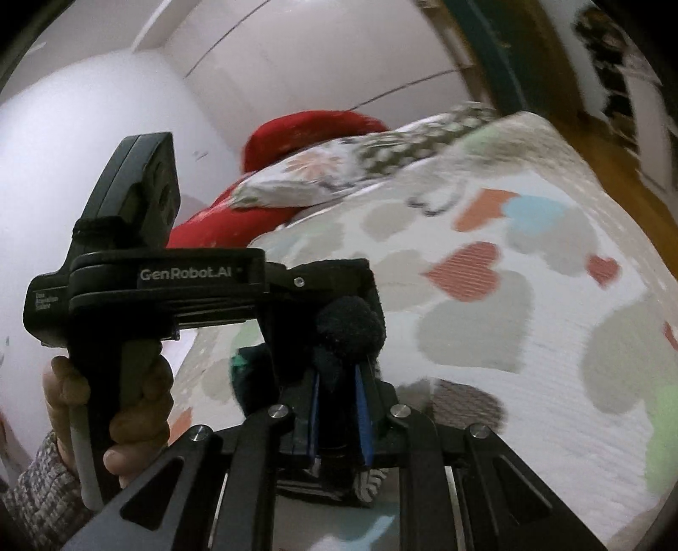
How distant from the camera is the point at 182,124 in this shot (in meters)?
1.667

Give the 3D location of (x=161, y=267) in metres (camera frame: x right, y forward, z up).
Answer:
(-0.054, 0.068, 0.008)

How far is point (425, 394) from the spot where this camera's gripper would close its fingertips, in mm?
118

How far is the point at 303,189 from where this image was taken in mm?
723

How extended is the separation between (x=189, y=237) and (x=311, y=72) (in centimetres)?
178.5

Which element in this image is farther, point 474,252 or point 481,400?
point 474,252

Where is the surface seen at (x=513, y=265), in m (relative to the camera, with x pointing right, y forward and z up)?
(0.196, 0.233, 0.028)

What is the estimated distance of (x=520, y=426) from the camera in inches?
5.30

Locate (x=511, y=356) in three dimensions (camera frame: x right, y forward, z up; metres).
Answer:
(0.151, 0.178, -0.055)

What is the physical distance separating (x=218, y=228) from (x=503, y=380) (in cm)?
82.9

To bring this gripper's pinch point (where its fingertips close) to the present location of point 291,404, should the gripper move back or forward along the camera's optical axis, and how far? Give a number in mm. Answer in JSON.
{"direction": "back", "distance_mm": 45}

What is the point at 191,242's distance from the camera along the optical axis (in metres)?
0.747

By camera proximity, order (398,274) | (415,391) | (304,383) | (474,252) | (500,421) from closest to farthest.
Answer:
1. (304,383)
2. (500,421)
3. (415,391)
4. (474,252)
5. (398,274)

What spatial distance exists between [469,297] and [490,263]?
0.174ft

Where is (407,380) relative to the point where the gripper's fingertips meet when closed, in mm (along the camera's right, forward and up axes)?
(66, 92, -45)

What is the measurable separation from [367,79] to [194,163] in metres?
1.567

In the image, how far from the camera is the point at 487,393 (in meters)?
0.170

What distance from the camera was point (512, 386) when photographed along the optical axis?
0.161m

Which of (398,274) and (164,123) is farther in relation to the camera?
(164,123)

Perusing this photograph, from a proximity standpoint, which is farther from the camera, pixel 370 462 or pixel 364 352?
pixel 364 352

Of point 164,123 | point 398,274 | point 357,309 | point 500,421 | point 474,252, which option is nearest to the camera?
point 357,309

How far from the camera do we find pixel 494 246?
10.52 inches

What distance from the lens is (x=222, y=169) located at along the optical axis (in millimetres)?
2023

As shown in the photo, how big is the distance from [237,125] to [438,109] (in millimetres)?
1785

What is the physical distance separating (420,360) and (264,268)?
19.3 centimetres

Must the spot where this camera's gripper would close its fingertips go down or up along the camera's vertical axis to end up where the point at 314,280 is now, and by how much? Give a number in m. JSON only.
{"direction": "up", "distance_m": 0.042}

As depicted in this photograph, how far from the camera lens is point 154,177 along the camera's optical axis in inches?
3.84
